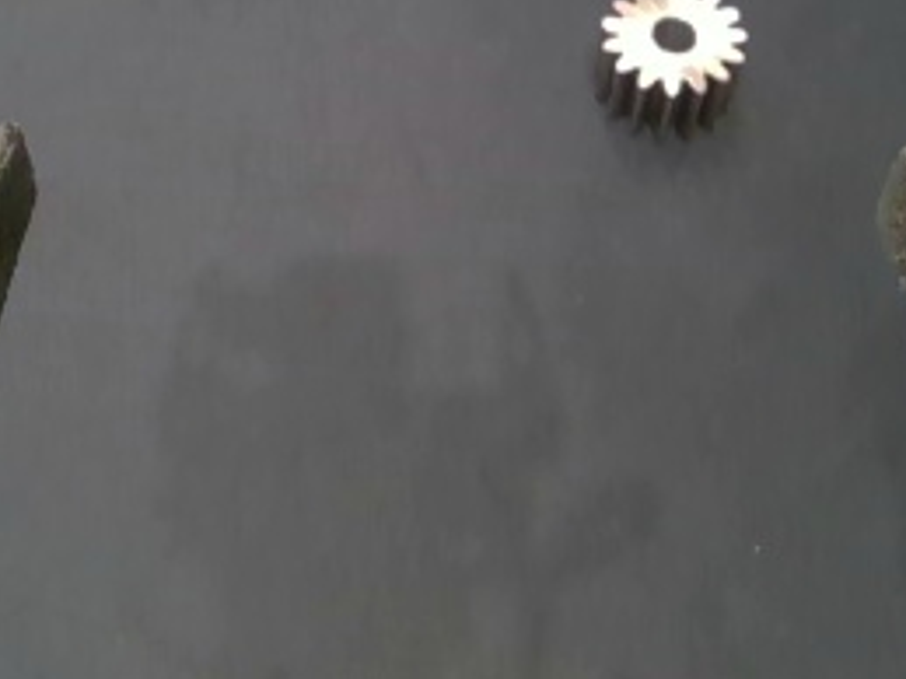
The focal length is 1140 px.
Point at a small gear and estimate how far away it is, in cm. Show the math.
Pixel: (669, 54)
Edge pixels: (603, 45), (734, 64)
Apparent size = sqrt((734 - 603)**2 + (64 - 45)**2) = 132 px
Physical size ~ 4.6 cm
Distance from the camera = focal length * physical size / apparent size = 1140 * 4.6 / 132 = 39.7 cm
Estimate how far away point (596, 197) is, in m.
0.410
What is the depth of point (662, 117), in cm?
40.9
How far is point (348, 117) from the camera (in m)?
0.433
